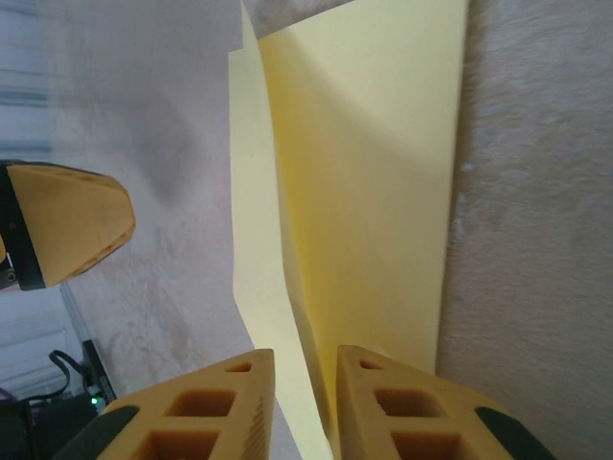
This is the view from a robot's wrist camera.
Looking at the spot at <118, 71> and the spot at <215, 173>, the camera sits closer to the spot at <215, 173>.
In the depth comparison of the spot at <382, 133> and the spot at <110, 163>, the closer one is the spot at <382, 133>.
In camera coordinates, the spot at <611, 308> has a depth of 6.5 cm.
The camera sees the spot at <84, 27> at a depth of 30.3 cm.
The spot at <339, 198> sits 11.1 cm from the camera.
